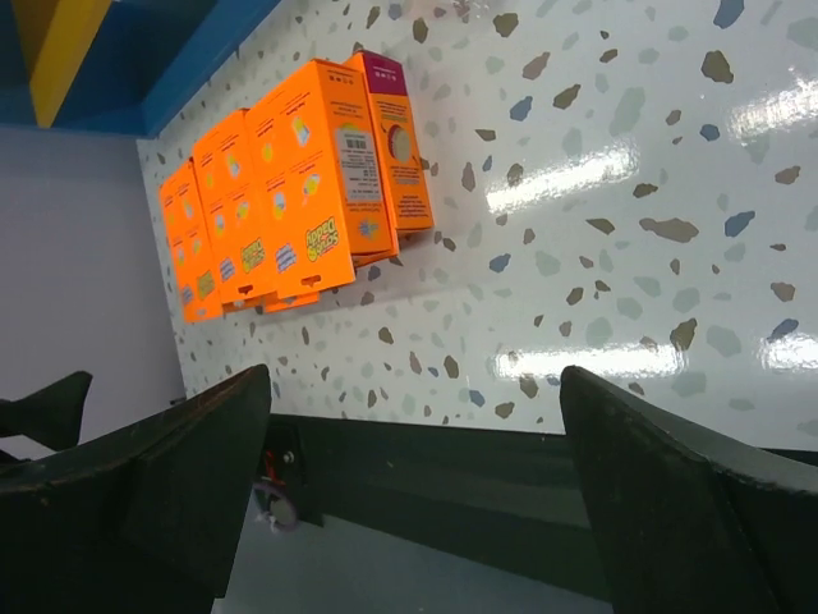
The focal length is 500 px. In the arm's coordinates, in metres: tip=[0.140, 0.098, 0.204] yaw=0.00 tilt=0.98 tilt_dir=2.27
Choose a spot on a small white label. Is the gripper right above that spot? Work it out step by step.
Small white label: pixel (355, 152)
Going straight down, the gripper lands at: (654, 300)
Offset right in the image ≈ -0.182 m
Offset up in the image ≈ 0.091 m
Image right, in the arm's axes = (cos(yaw), sin(yaw)) = (cos(0.00), sin(0.00)) = (1.000, 0.000)
Image up, in the arm's axes = (-sin(yaw), cos(yaw)) = (0.000, 1.000)
Move = offset right × image right + offset up × image up = -0.182 × (1.000, 0.000) + 0.091 × (0.000, 1.000) = (-0.182, 0.091) m
New position = tip + move = (0.140, 0.098) + (-0.182, 0.091) = (-0.042, 0.189) m
Distance to move = √((-0.182)² + 0.091²) = 0.203 m
Lined up (within 0.02 m)? 0.203 ≥ 0.02, so no
